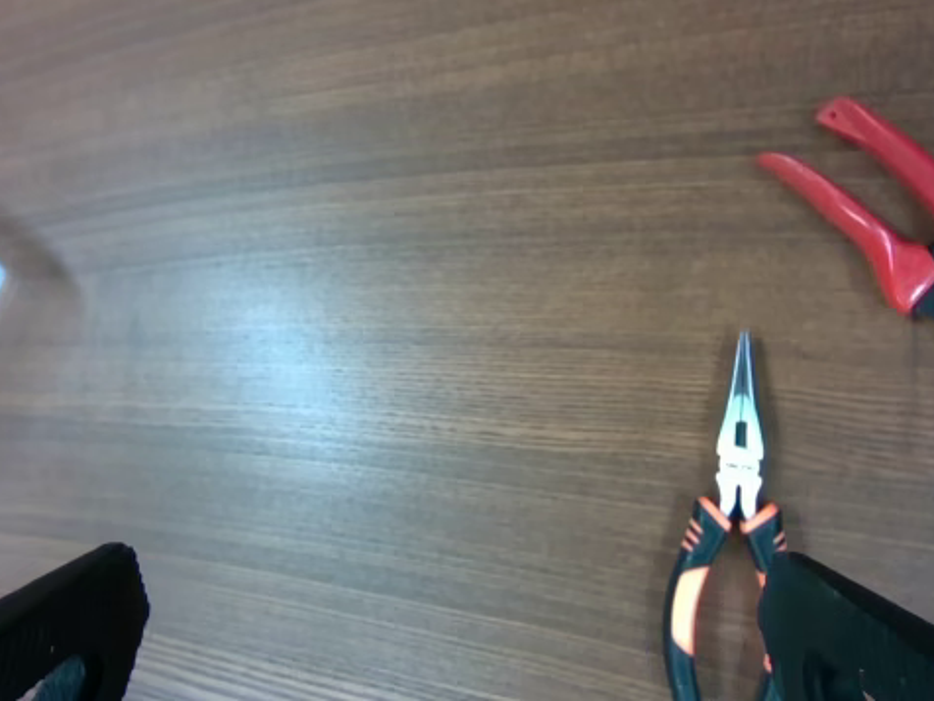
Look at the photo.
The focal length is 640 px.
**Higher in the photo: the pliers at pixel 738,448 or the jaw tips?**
the pliers at pixel 738,448

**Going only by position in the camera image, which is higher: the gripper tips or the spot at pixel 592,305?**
the spot at pixel 592,305

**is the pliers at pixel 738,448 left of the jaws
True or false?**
false

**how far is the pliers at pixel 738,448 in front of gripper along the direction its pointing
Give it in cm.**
16

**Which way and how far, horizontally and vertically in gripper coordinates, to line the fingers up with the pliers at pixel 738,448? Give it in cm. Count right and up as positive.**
[12, -8]

